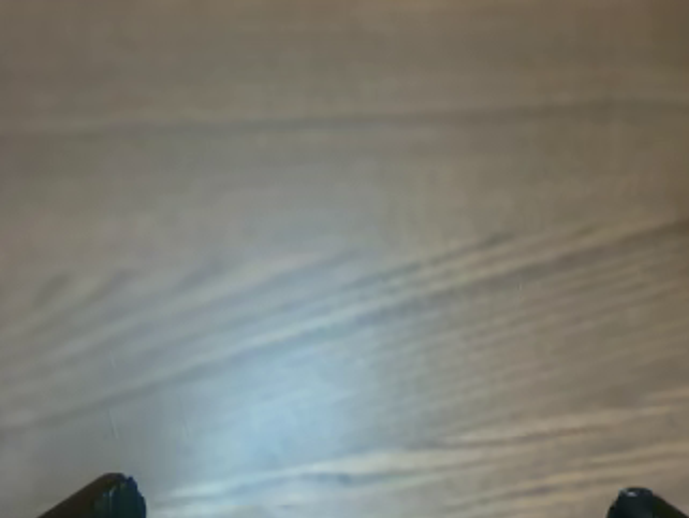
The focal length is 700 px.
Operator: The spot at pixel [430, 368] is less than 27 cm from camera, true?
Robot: no
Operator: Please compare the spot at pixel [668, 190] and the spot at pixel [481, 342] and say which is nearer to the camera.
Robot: the spot at pixel [481, 342]
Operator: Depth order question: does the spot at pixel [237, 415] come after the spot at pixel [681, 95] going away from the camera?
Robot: no
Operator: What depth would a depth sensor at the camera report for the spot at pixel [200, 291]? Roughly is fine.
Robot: around 40 cm
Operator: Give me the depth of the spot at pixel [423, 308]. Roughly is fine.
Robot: around 42 cm
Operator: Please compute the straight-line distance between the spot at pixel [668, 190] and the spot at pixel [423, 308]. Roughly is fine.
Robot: around 22 cm
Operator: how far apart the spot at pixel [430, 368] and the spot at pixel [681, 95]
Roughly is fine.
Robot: around 31 cm
